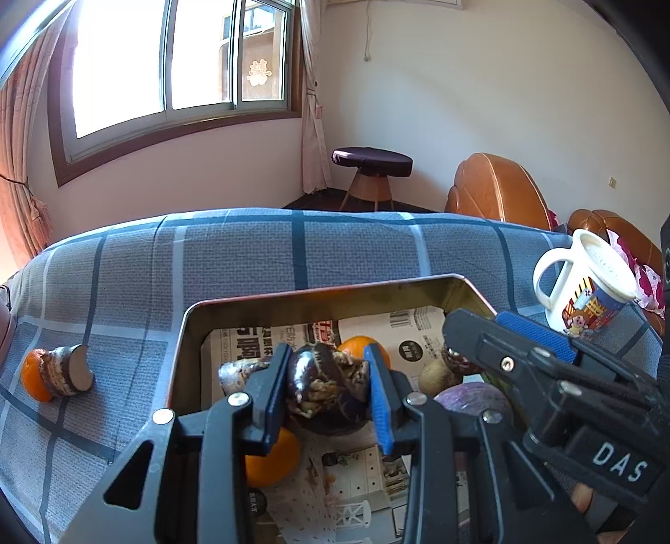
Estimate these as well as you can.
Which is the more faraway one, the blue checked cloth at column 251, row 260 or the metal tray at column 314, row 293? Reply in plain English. Out of the blue checked cloth at column 251, row 260 and the metal tray at column 314, row 293, the one further from the camera is the blue checked cloth.
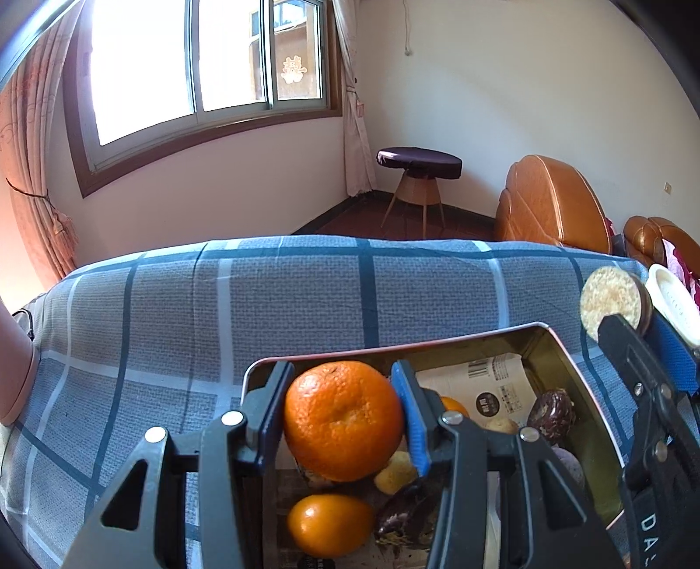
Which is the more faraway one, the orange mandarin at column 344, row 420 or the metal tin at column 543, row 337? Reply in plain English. Out of the orange mandarin at column 344, row 420 and the metal tin at column 543, row 337, the one further from the camera is the metal tin.
